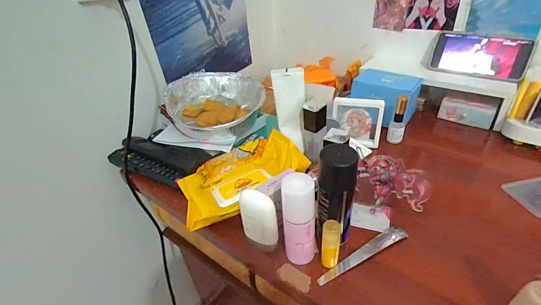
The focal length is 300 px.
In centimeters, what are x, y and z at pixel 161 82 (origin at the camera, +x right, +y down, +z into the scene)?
(-22.8, -14.7, 62.7)

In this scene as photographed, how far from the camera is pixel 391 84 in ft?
1.896

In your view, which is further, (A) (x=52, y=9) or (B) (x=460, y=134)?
(B) (x=460, y=134)

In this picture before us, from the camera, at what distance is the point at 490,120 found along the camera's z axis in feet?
1.914

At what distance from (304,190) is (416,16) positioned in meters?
0.544

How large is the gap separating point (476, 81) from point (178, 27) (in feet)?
2.042

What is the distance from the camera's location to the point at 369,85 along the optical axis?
1.922ft

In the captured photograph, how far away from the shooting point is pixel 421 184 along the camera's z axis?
37.8 cm

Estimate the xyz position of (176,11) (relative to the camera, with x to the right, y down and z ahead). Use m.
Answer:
(-0.187, -0.280, 0.598)

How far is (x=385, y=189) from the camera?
39.8 cm

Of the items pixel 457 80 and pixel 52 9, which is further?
pixel 457 80

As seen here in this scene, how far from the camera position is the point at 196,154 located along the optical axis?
20.86 inches

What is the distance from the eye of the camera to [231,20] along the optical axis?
0.721 metres

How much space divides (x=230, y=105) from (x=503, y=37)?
54.7 cm

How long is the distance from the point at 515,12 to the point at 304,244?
58.1 cm

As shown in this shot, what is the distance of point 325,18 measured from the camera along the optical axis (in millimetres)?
853

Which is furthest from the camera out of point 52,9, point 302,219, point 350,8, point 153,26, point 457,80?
point 350,8

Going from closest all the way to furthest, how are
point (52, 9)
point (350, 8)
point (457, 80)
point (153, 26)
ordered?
point (52, 9)
point (153, 26)
point (457, 80)
point (350, 8)

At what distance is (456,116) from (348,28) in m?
0.403

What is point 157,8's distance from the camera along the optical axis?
562mm

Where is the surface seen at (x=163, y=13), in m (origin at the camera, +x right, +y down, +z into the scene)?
(-0.205, -0.266, 0.575)

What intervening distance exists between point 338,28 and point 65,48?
0.680 m

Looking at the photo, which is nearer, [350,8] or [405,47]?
[405,47]
